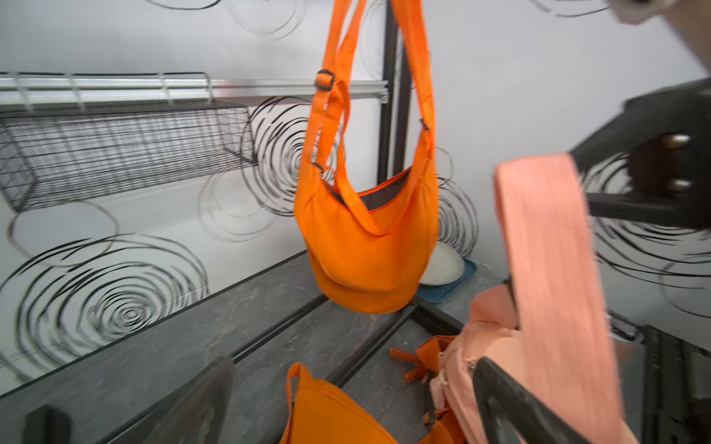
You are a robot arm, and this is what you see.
Query: Determine whether the strap @ (541, 207) is within 30 cm of the end-effector fingertips. Answer yes or no.
Result: Yes
